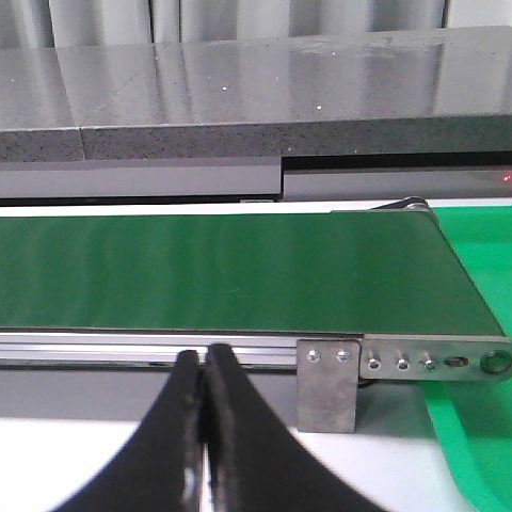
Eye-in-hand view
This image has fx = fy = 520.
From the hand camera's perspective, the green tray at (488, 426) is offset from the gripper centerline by 5 inches down.
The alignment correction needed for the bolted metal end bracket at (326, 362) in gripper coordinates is 3 inches right and 4 inches down.
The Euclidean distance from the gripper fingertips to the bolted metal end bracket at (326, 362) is 7 inches.
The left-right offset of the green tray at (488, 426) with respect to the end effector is 6 inches right.
